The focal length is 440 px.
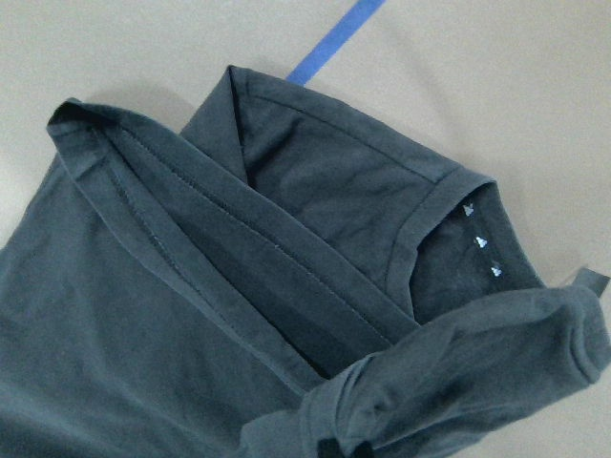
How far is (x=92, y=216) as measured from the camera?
27.3cm

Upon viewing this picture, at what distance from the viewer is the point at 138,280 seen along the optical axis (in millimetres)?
287

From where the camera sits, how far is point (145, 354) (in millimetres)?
291

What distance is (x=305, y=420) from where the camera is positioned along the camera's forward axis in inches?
6.71

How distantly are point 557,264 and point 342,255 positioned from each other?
12.6cm

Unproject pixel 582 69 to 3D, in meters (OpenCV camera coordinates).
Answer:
(0.143, -0.082, 0.228)

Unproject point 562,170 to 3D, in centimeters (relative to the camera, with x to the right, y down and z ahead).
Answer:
(14.1, -3.2, 24.3)

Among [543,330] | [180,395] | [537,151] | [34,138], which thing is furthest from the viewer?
[180,395]

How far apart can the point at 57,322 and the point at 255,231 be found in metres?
0.14

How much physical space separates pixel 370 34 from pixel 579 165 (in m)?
0.14

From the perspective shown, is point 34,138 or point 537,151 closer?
point 537,151

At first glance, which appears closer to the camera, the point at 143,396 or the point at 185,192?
the point at 185,192

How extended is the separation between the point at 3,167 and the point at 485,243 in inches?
11.84

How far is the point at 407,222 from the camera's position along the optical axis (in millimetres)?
255

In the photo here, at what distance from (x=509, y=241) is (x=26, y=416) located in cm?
32.8

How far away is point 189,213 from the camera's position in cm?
26.8

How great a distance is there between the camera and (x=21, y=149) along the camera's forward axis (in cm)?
27.4

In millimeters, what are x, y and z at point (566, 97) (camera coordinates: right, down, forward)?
(137, -69, 233)

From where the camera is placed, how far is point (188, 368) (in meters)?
0.29

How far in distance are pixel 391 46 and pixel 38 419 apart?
0.32 metres

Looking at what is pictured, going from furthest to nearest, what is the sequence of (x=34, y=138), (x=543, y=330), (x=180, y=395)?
(x=180, y=395) → (x=34, y=138) → (x=543, y=330)

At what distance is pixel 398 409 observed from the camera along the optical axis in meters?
0.17

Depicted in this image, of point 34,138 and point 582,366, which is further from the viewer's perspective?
point 34,138
